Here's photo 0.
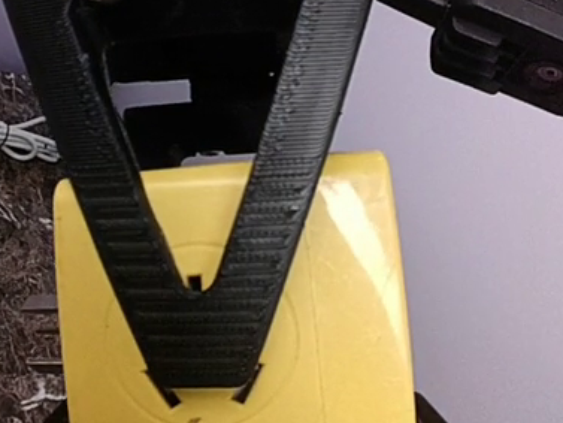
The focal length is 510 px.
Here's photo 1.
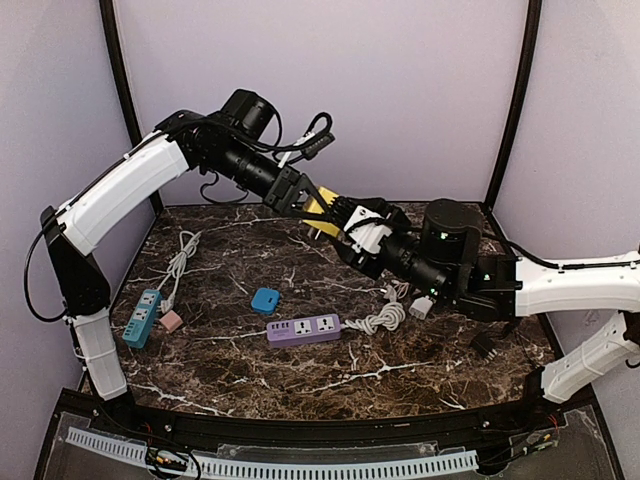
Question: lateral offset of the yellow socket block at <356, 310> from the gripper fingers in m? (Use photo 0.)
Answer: Right 0.018 m

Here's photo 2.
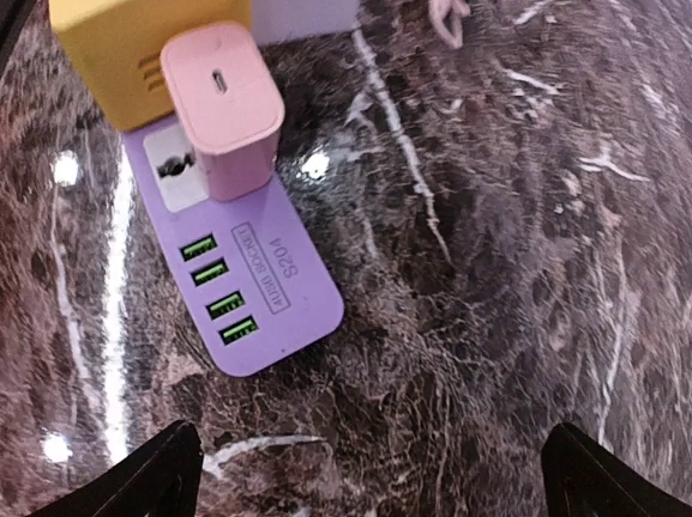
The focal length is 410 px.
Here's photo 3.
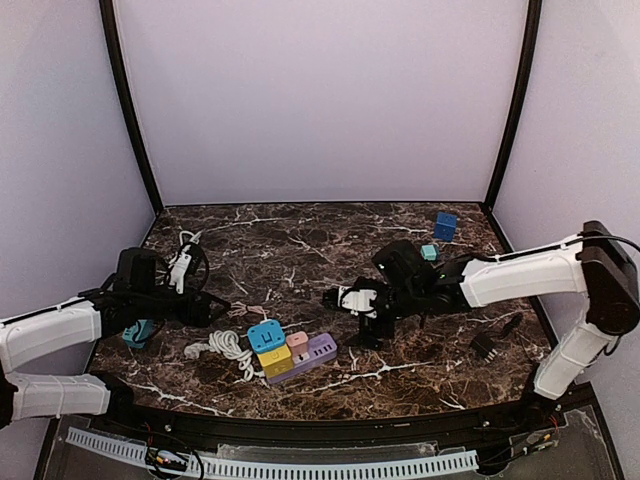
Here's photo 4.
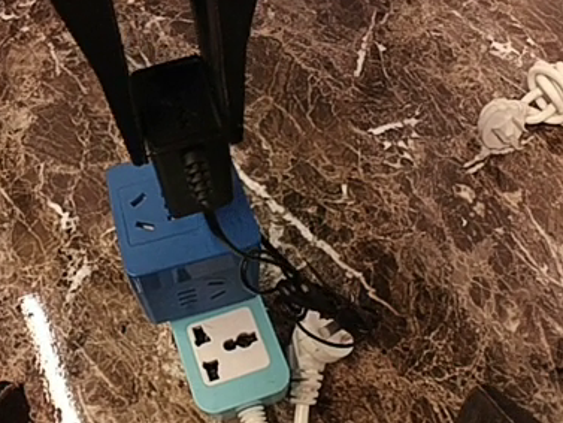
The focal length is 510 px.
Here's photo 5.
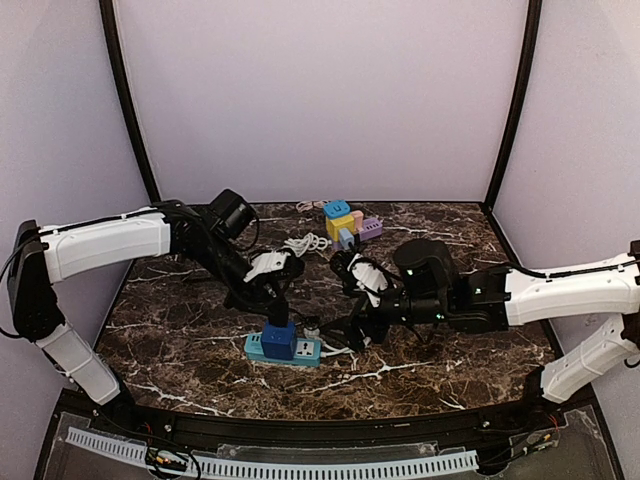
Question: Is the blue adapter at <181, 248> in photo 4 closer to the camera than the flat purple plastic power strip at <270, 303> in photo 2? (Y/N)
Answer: N

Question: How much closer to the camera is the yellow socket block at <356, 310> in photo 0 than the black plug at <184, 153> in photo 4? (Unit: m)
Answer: 0.082 m

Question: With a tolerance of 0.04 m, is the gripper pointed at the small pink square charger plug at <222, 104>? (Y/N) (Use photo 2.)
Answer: N

